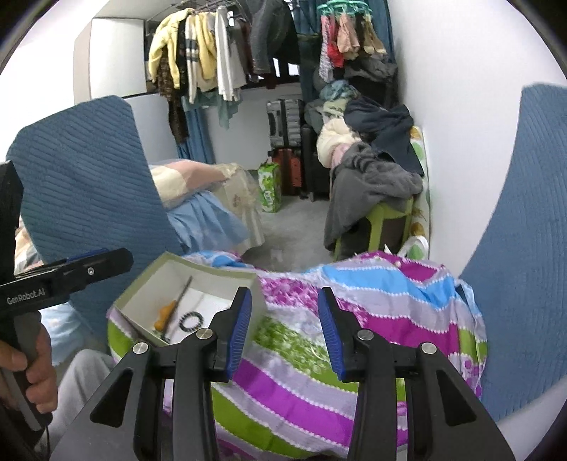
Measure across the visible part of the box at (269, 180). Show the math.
Actual size ≈ 38.2 cm
Endpoints: (268, 162), (272, 212)
Size in pixels = √((272 − 268)² + (212 − 162)²) = 50 px
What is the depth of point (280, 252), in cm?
128.3
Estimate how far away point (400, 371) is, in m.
0.064
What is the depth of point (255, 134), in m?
2.220
